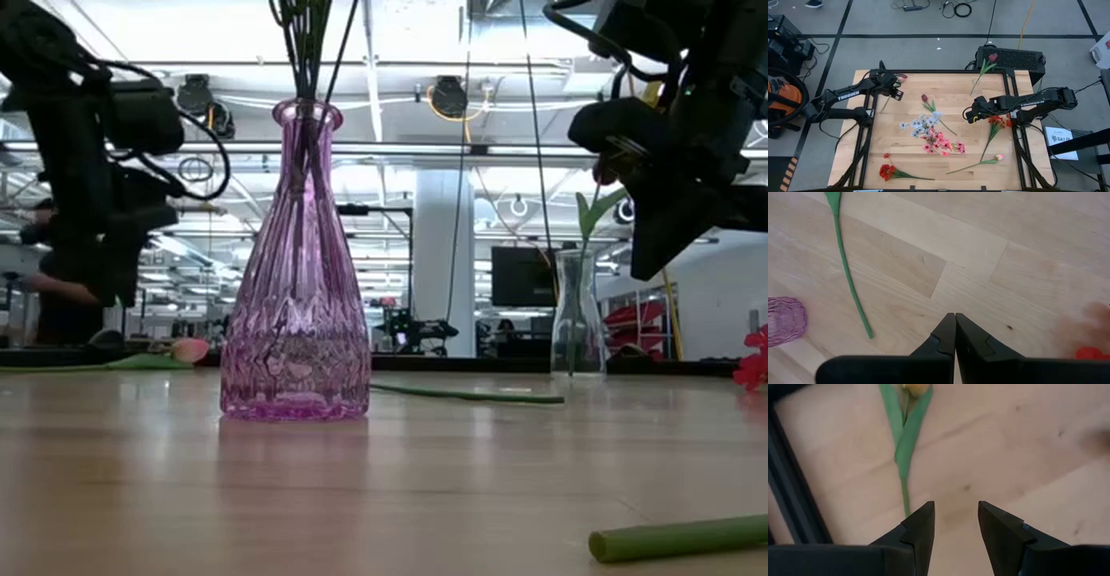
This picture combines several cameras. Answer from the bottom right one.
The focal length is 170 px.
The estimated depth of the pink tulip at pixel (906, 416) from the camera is 18.0 centimetres.
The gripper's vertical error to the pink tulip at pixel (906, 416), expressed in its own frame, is 5.8 centimetres up.
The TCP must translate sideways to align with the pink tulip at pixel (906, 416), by 4.6 centimetres to the left.
